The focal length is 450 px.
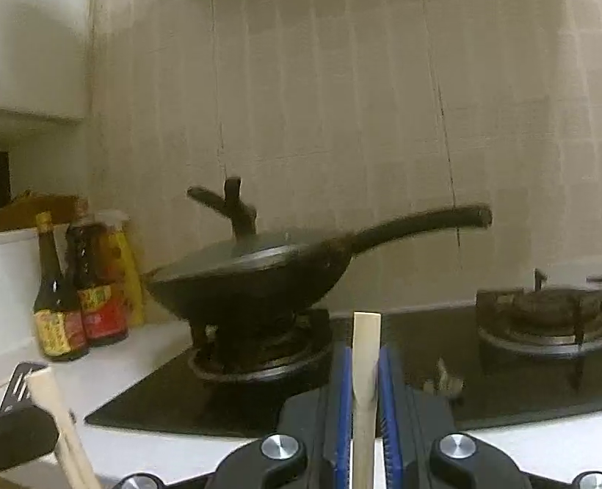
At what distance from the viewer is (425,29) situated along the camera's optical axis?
78.1 centimetres

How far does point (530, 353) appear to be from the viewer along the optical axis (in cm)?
46.2

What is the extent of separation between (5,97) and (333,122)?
2.238ft

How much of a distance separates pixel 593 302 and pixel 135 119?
3.178 ft

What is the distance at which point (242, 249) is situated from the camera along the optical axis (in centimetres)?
54.7

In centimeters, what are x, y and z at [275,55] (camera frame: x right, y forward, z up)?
(-6.0, 86.7, 38.4)

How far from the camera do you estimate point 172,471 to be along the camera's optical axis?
35.6 centimetres

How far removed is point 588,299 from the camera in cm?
48.4

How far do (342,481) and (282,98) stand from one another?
2.851ft

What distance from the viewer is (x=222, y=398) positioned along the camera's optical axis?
50.6 centimetres

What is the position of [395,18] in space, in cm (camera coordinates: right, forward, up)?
(17.3, 79.4, 44.4)

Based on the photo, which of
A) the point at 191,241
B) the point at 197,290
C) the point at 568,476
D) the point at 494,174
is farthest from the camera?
the point at 191,241

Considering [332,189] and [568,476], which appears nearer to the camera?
[568,476]

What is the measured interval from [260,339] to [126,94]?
702 millimetres

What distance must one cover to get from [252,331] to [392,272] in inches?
13.56

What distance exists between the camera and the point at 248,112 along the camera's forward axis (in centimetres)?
89.5

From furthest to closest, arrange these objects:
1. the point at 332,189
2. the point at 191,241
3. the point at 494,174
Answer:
the point at 191,241
the point at 332,189
the point at 494,174

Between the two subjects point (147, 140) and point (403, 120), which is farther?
point (147, 140)

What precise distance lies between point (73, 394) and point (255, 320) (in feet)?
0.974

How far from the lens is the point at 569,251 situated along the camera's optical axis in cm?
75.1

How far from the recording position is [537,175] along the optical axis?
29.73 inches

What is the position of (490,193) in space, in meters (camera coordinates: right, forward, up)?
(0.349, 0.785, 0.097)
